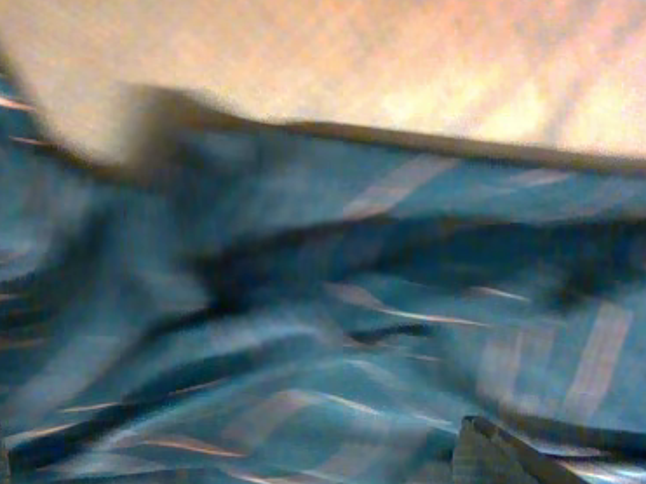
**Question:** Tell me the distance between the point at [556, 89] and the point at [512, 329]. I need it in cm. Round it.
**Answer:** 9cm

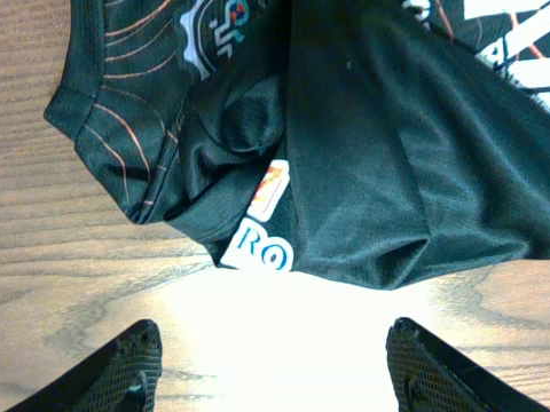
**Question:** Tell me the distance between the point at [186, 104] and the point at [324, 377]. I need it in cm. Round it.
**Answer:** 16cm

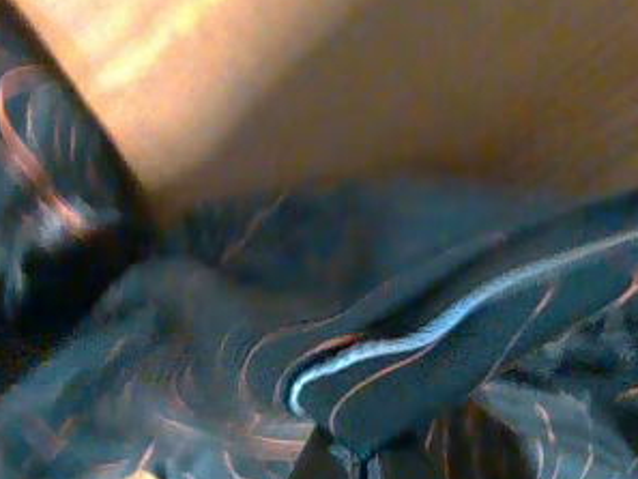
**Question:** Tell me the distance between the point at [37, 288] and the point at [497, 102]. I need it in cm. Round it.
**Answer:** 28cm

